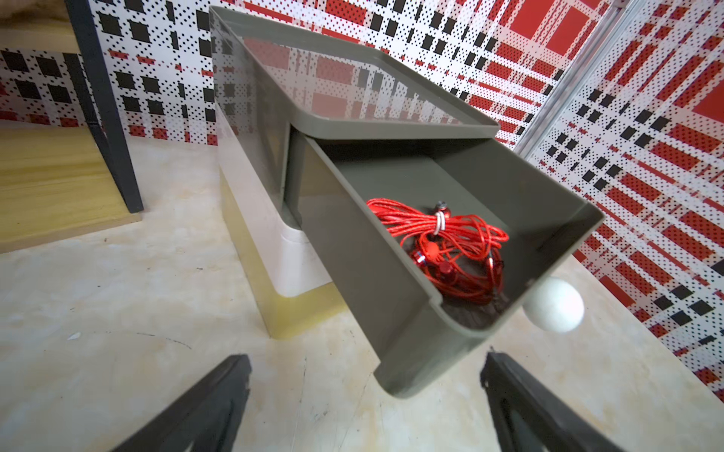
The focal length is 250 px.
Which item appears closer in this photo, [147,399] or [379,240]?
[379,240]

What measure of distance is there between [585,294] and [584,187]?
0.274 m

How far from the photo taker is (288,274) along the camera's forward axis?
7.55 inches

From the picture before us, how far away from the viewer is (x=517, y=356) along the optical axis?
33.2 cm

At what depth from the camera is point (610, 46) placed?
56.5 cm

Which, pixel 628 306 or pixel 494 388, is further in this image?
pixel 628 306

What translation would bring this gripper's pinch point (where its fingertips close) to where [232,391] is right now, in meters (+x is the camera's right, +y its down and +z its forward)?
(-0.046, 0.004, -0.008)

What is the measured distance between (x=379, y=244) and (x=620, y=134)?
0.739 m

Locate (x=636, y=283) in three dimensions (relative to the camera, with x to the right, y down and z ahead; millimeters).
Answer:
(567, 119, 532)

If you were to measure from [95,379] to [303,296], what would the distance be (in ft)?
0.541

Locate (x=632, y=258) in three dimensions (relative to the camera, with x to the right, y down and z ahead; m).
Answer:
(0.565, 0.070, 0.536)

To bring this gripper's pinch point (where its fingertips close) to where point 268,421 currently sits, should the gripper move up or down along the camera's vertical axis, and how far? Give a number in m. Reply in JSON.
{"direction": "down", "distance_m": 0.103}

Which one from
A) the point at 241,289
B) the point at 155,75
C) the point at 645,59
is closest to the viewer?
the point at 241,289

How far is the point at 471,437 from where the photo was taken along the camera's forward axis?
0.810 ft

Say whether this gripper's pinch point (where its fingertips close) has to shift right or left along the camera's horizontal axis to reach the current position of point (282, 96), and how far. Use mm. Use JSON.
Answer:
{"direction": "left", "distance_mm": 44}

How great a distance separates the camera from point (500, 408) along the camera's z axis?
85mm

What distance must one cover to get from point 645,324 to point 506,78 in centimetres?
56.9

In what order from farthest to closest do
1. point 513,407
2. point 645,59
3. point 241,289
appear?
point 645,59 > point 241,289 > point 513,407

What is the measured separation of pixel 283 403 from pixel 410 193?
0.680ft

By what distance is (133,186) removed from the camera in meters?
0.272

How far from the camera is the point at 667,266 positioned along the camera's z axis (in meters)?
0.493

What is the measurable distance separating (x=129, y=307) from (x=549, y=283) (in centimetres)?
33.6

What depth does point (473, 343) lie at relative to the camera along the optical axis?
81 millimetres

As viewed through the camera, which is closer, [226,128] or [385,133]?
[385,133]

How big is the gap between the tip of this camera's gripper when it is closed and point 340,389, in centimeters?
17.8

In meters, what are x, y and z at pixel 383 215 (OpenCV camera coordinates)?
(0.012, -0.005, 0.171)

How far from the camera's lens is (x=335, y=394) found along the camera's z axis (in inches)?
9.34
